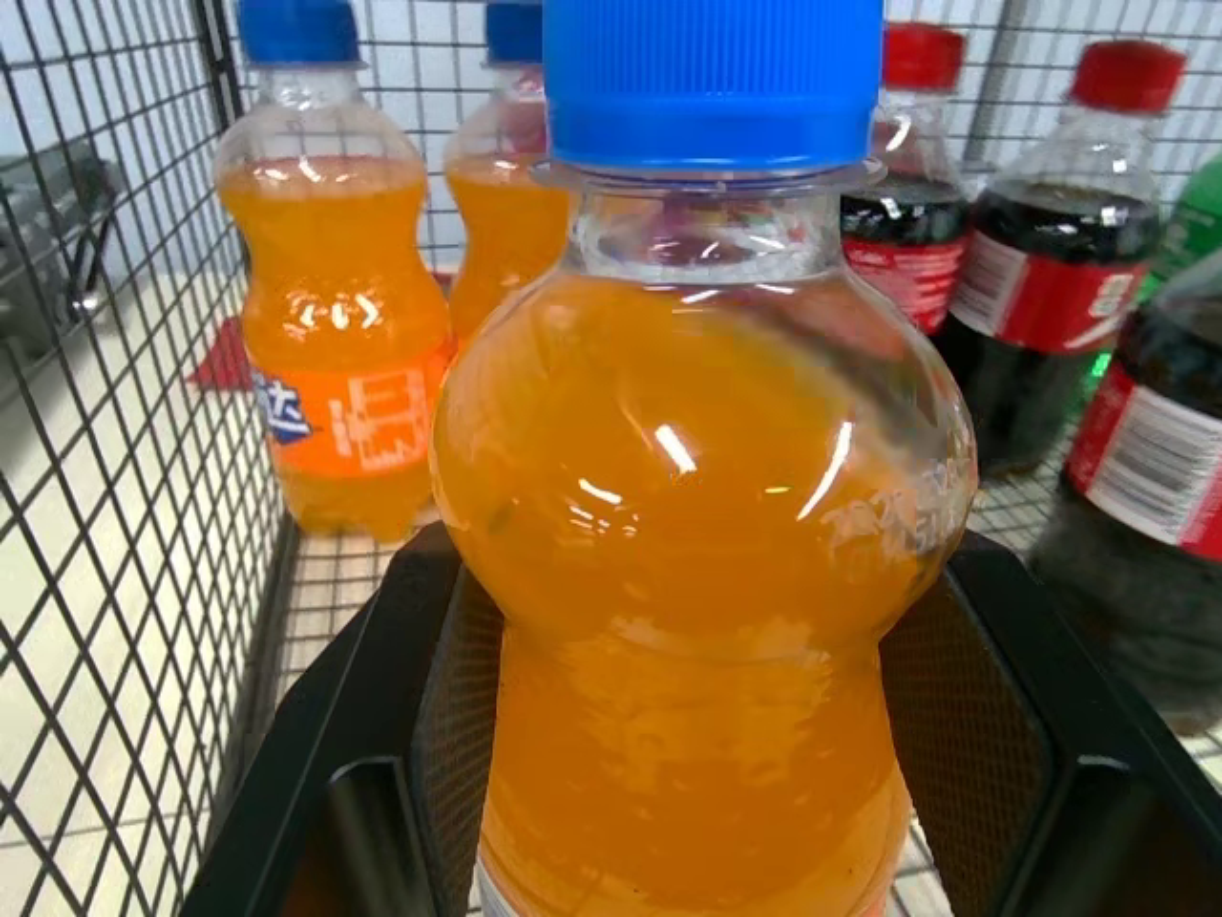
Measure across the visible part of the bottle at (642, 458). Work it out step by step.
Physical span ≈ 5.4 cm
Edges: (432, 458), (972, 458)
Apparent span = 972 − 432 = 540 px
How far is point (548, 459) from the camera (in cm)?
6.8
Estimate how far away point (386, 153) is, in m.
0.232
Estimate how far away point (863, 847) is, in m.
0.094
